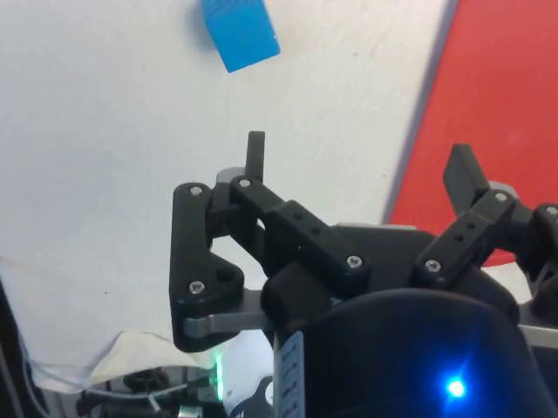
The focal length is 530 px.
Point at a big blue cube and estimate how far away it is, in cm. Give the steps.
Pixel: (240, 33)
Edges: (211, 38), (269, 16)
Size in pixels = sqrt((269 - 211)^2 + (38 - 16)^2) = 62 px
Actual size ≈ 5.0 cm
Depth = focal length * actual size / size in pixels = 530 * 5.0 / 62 = 42.7 cm
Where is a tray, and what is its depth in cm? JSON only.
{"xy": [506, 104], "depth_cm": 56.5}
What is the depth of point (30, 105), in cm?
50.6
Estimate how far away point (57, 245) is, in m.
0.633
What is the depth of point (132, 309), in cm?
73.3
